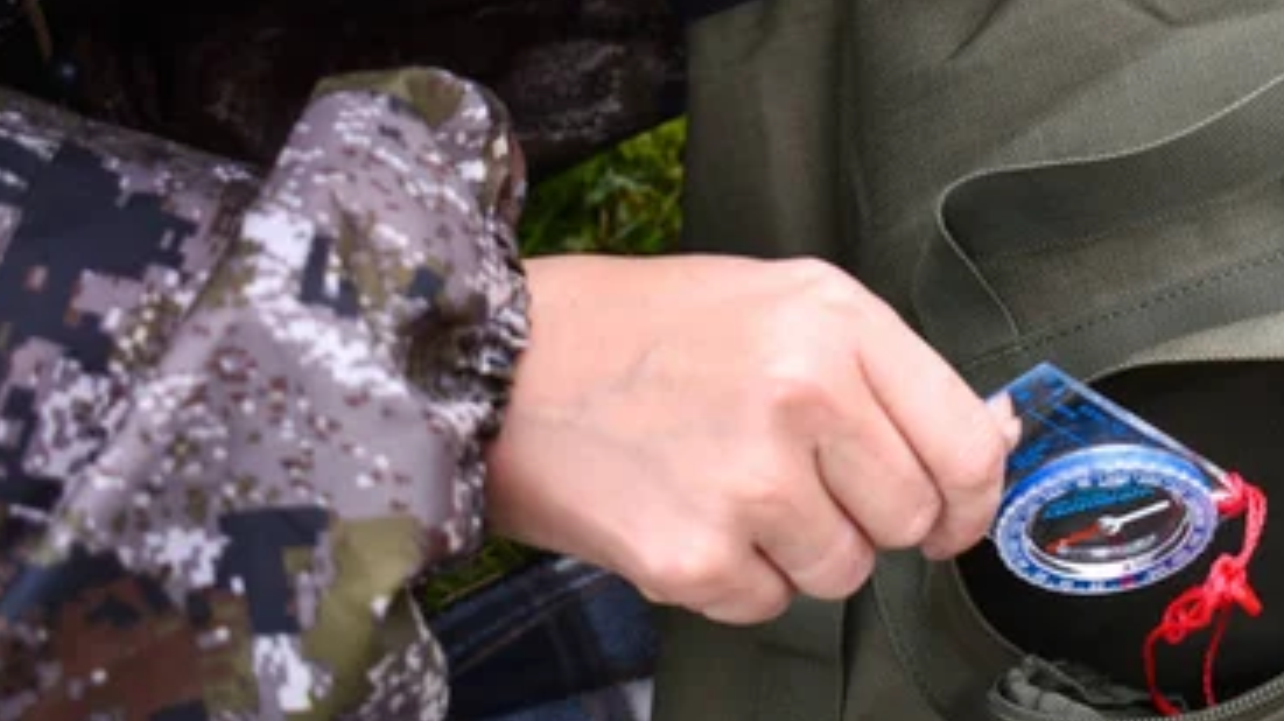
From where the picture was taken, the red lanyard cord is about 32.1 inches away.
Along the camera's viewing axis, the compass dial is 31.7 inches out.
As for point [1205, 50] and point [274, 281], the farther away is point [1205, 50].
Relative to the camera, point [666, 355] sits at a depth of 28.2 inches.
